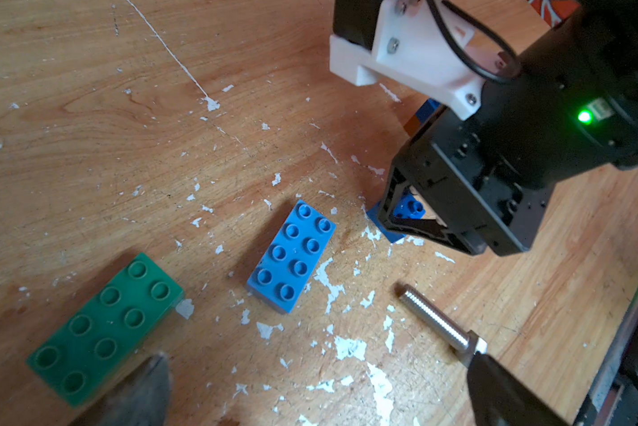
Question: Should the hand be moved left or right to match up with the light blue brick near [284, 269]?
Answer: Hmm, left.

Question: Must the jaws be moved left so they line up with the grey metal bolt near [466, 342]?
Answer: Nope

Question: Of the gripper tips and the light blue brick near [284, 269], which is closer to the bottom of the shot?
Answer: The gripper tips are closer to the bottom edge than the light blue brick near [284, 269].

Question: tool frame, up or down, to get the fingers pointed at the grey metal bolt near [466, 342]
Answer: The gripper should go down.

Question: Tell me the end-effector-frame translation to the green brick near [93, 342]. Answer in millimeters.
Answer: It's 109 millimeters left, 38 millimeters down and 39 millimeters forward.

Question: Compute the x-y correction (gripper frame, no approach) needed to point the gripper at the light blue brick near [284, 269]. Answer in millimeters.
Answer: Move 19 millimeters left and 33 millimeters down.

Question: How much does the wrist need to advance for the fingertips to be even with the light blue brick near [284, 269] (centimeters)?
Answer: Roughly 8.6 centimeters ahead of the tips.

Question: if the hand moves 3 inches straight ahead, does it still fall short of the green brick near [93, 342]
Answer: Nope

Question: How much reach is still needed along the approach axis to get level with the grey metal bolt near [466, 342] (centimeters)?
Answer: 8.3 centimeters from the fingertips.

